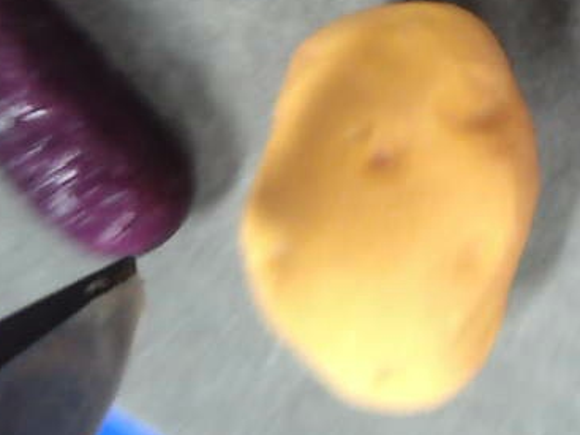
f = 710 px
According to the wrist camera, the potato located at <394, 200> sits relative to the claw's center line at 11 millimetres up.
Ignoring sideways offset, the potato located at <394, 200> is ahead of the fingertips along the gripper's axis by 10 millimetres.
